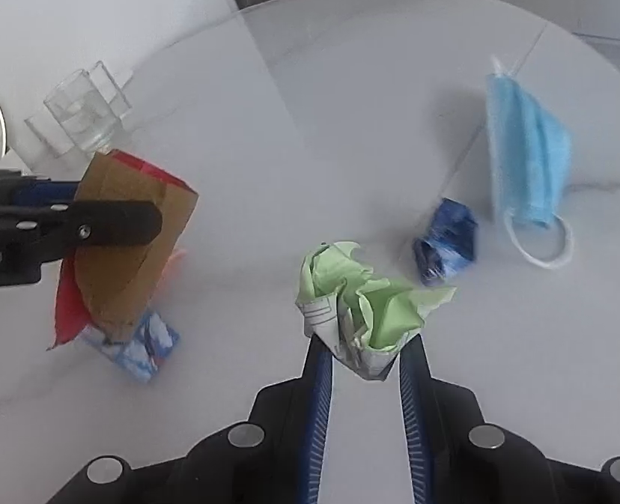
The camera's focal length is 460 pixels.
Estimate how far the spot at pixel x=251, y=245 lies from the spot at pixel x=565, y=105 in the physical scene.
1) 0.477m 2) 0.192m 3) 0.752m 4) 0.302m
4
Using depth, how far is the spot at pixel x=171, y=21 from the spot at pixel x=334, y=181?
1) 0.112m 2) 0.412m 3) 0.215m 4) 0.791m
4
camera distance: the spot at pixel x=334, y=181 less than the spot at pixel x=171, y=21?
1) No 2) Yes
2
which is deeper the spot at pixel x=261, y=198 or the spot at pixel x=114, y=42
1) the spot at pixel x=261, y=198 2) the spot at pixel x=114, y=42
2
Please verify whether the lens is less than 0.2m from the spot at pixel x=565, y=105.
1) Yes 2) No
2
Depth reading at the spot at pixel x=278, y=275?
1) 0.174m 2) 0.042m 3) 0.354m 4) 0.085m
3
